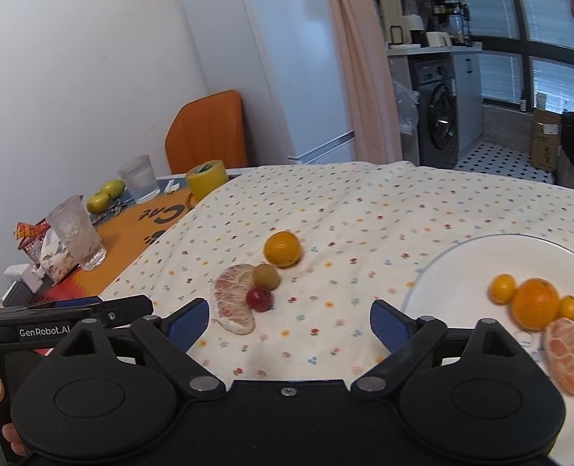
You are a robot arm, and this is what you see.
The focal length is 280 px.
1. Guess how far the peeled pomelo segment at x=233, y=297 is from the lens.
26.5 centimeters
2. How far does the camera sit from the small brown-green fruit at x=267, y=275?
27.4 centimeters
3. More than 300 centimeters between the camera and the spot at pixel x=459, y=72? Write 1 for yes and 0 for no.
0
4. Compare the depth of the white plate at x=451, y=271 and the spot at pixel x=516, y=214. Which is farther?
The spot at pixel x=516, y=214
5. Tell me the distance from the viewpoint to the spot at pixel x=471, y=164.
178.8 centimeters
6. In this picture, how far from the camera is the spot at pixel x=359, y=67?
97.8 centimeters
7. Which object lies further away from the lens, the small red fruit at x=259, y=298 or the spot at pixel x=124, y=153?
The spot at pixel x=124, y=153
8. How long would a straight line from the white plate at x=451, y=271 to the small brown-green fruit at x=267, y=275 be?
16.9 centimeters
